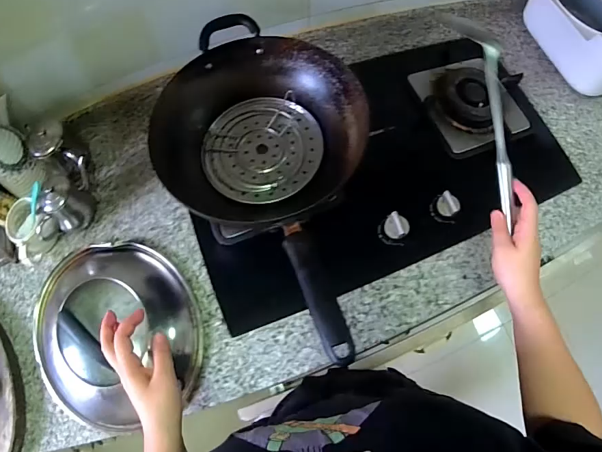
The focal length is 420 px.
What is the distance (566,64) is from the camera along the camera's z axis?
707mm

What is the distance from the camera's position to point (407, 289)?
0.636m

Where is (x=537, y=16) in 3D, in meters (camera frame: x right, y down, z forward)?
(0.505, -0.459, 0.725)

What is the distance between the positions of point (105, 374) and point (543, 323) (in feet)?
1.921

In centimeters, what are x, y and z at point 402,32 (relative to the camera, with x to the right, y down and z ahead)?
(20.8, -41.3, 81.0)

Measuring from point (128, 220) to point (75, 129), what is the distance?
246mm

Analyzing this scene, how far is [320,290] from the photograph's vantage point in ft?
1.480

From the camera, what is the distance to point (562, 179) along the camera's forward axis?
0.699 metres

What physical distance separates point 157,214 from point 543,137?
74.8cm

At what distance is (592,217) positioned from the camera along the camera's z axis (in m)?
0.662

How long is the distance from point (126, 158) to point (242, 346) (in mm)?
399

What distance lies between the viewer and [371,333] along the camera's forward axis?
0.616 meters

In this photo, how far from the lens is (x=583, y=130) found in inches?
28.58

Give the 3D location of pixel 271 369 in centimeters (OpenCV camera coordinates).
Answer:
(-4.8, 21.3, 59.9)

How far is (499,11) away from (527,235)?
725mm

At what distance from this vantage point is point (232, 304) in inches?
24.89

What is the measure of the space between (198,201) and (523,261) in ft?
1.313

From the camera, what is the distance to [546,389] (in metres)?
0.361
